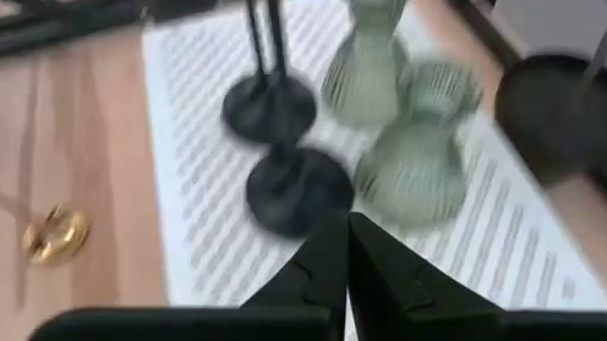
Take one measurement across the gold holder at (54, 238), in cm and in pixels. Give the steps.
Actual size ~ 4.8 cm
Edge pixels: (44, 220), (72, 256)
Size in pixels = sqrt((72 - 44)**2 + (256 - 220)**2) = 46 px
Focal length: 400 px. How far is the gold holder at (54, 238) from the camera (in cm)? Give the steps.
Depth = focal length * actual size / size in pixels = 400 * 4.8 / 46 = 41.7 cm
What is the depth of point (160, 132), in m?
0.283
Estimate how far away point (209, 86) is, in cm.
30.3
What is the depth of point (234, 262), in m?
0.231
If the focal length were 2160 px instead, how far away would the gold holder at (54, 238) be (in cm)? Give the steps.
Depth = focal length * actual size / size in pixels = 2160 * 4.8 / 46 = 225.4 cm
